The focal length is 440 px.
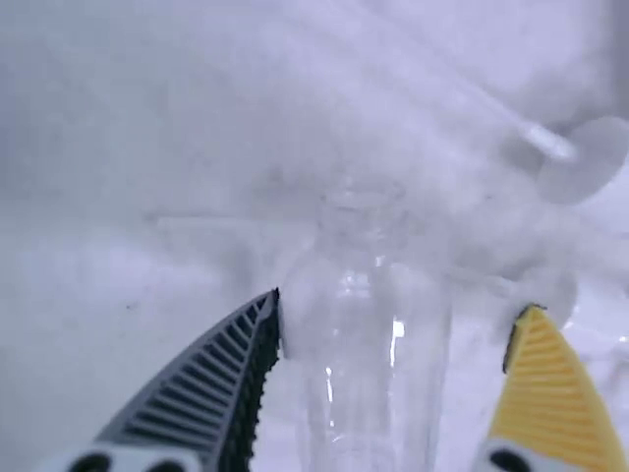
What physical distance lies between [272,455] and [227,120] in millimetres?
122

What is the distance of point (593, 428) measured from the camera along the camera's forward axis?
80 mm

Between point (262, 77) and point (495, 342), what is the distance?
10.8 centimetres

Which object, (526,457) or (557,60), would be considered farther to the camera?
(557,60)

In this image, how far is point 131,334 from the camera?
14.4 centimetres

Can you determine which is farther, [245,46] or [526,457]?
[245,46]

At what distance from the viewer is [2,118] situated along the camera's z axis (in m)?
0.116

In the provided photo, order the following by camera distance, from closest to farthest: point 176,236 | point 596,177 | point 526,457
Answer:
point 526,457 < point 596,177 < point 176,236

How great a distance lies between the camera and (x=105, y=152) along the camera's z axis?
119 mm

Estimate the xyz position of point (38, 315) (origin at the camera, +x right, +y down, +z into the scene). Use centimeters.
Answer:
(-8.8, 2.4, 14.1)

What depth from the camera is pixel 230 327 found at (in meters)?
0.112

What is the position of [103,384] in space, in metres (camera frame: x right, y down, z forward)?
(-0.073, 0.050, 0.152)

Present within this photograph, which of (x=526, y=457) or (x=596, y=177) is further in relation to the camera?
(x=596, y=177)

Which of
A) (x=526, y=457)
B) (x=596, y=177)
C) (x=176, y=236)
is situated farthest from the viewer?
(x=176, y=236)

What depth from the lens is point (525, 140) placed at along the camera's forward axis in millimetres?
117

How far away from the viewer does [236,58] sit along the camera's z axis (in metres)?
0.110

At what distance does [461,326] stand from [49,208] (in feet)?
0.419

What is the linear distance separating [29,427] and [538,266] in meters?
0.183

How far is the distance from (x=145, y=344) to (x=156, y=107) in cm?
7.6

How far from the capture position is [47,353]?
0.147 metres

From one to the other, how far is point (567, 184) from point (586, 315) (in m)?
0.039

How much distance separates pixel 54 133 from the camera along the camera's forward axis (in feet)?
0.385

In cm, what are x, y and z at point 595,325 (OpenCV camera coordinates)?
(7.6, 2.4, 12.2)
